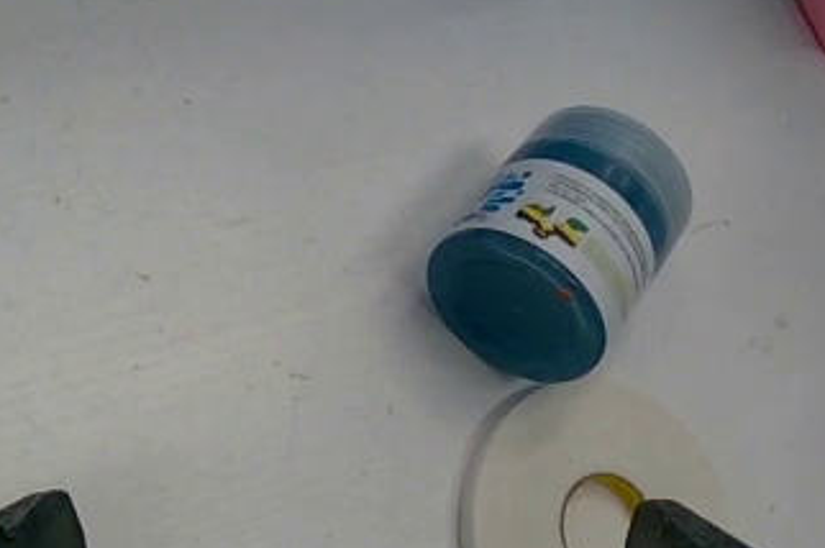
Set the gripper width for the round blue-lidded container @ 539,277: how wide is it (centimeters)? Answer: Roughly 5.7 cm
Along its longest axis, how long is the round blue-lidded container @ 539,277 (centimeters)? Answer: Roughly 9.2 cm
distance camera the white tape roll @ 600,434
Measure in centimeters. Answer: Roughly 36.0 cm
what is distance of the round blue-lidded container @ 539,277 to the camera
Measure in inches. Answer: Roughly 11.9 in
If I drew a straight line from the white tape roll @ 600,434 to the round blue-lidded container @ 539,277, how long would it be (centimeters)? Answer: Roughly 8.0 cm
